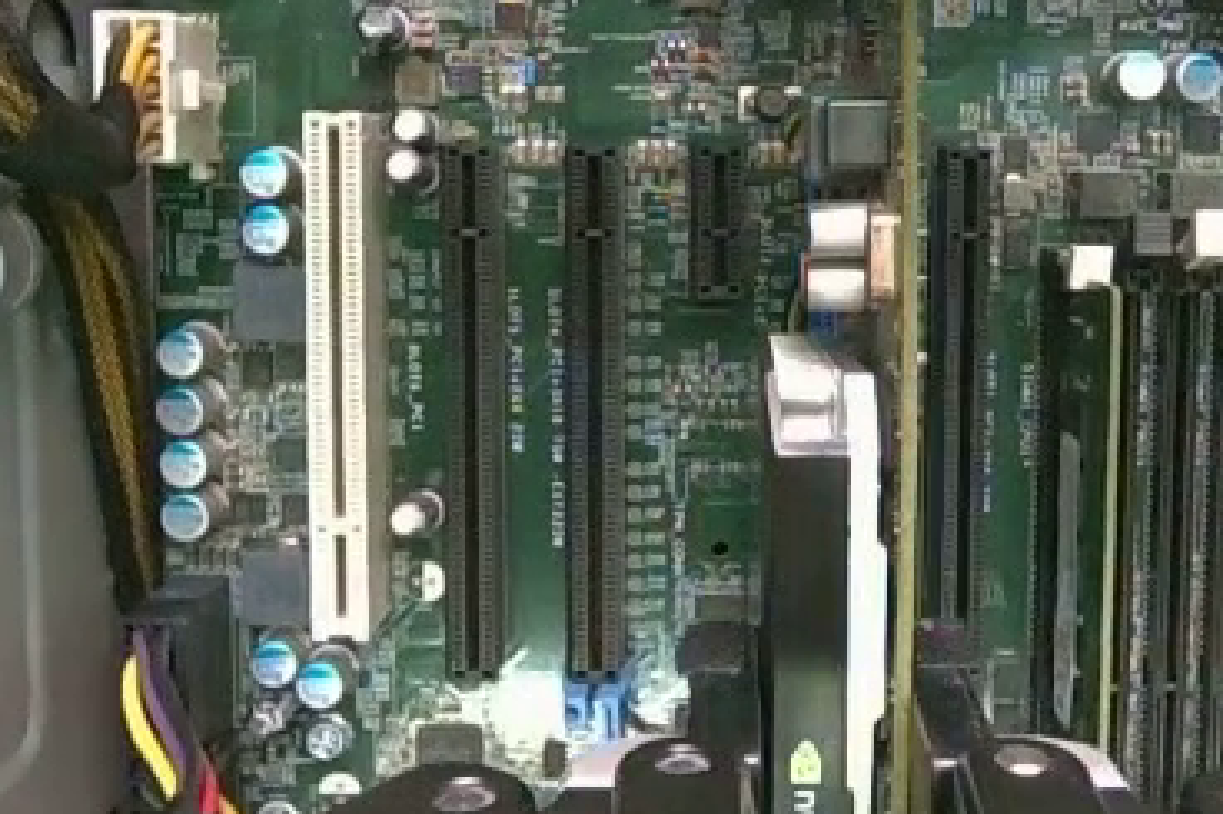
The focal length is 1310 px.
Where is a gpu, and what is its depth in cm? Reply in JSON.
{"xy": [822, 546], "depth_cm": 13.0}
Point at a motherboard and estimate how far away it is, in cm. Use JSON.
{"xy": [530, 18], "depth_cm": 22.1}
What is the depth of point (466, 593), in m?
0.22
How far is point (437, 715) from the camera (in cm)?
22.8
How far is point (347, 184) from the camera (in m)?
0.21
